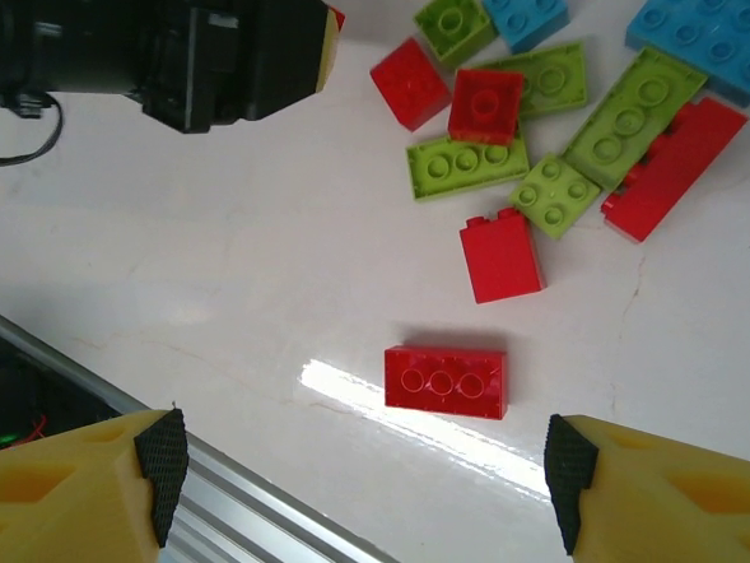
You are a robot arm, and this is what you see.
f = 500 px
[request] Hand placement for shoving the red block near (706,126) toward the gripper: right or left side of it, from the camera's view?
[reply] Right
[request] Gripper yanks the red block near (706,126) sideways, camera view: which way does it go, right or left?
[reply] Left
